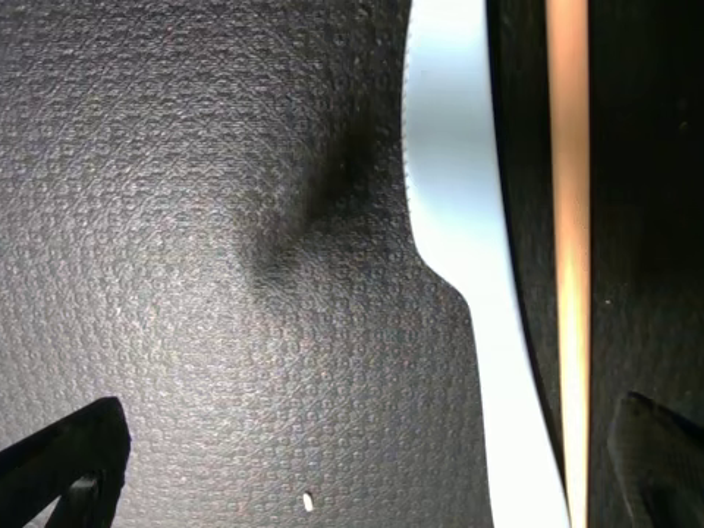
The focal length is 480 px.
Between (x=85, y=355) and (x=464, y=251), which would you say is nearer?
(x=464, y=251)

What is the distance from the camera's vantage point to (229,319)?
13.7cm

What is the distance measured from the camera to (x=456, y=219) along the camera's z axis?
11.8 cm

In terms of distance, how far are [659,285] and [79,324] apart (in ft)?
0.533

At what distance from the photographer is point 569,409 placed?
0.134 metres

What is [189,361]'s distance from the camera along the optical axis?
143 millimetres

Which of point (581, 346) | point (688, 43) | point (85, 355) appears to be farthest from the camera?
point (85, 355)

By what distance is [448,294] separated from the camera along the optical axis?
0.128 meters

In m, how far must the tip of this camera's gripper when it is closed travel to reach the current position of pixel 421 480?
0.067

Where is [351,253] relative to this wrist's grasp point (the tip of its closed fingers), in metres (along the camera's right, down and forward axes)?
(-0.003, -0.037, 0.032)

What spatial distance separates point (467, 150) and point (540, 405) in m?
0.076

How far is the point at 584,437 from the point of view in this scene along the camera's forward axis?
13.7 cm

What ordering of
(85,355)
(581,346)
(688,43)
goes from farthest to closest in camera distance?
1. (85,355)
2. (581,346)
3. (688,43)

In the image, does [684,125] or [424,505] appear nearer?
[684,125]

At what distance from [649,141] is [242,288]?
0.358 ft

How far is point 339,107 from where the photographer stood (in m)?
0.114

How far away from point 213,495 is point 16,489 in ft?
0.340

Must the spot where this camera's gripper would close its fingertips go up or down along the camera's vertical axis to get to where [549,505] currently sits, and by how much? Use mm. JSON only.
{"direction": "down", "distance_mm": 40}

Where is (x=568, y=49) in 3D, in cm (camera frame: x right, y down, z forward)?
(4.6, -4.6, 9.9)

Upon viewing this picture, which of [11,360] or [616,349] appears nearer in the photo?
[616,349]

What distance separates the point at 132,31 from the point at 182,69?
0.014 metres

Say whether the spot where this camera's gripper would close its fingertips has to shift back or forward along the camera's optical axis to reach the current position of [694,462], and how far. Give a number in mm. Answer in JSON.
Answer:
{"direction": "back", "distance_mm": 24}

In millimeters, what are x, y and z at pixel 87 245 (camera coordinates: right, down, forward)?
(-73, -5, 134)

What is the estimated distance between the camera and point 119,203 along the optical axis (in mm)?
129

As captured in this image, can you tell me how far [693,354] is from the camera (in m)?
0.126

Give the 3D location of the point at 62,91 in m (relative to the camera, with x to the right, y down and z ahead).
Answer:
(-0.072, -0.043, 0.120)

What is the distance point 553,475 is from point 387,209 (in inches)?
3.77
